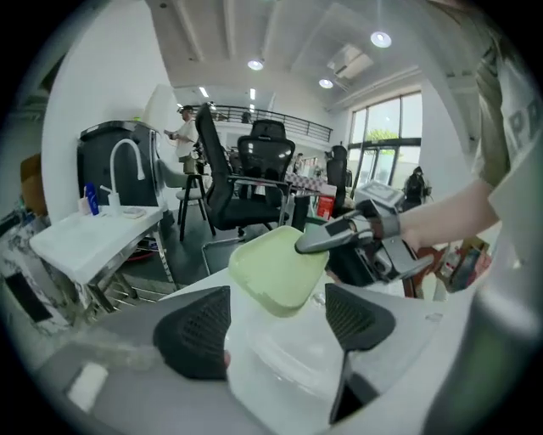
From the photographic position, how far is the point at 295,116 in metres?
4.909

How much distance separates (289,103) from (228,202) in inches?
263.09

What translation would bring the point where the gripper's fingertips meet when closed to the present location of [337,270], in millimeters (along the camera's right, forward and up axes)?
(82, 57, -18)

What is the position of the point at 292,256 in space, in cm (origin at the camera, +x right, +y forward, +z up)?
(2.2, 15.7, -4.4)

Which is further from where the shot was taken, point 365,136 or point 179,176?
point 365,136

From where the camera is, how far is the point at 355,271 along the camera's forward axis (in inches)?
6.11

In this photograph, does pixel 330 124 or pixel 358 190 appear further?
pixel 330 124

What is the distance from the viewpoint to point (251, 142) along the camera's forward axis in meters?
0.972

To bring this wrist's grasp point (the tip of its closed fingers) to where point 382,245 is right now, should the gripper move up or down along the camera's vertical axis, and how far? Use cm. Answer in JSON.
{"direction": "up", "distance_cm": 2.4}

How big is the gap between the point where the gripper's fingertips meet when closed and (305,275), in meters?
0.038

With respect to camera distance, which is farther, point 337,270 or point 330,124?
point 330,124

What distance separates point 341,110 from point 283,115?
9.443 feet

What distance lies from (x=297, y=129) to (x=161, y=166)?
20.019 ft

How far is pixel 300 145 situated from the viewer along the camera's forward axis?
18.043 ft

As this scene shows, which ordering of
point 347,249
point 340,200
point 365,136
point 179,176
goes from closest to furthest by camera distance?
point 347,249 < point 179,176 < point 340,200 < point 365,136

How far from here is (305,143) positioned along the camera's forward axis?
5.387 meters

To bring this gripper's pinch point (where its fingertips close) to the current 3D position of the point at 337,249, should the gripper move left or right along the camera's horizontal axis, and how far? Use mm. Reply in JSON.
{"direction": "right", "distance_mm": 82}

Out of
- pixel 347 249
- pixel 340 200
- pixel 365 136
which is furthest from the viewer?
pixel 365 136

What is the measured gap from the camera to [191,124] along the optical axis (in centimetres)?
156.4

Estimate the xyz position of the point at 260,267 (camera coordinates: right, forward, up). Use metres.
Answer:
(-0.015, 0.133, -0.050)

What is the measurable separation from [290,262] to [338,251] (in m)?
0.078

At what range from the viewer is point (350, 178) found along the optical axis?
170.43 inches

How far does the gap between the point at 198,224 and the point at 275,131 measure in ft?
4.343

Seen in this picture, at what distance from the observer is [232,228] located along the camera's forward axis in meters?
0.659

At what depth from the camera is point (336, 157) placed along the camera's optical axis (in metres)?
1.270

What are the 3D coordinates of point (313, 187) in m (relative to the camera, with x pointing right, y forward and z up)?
(0.743, 2.354, 0.653)

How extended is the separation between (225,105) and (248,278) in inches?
274.38
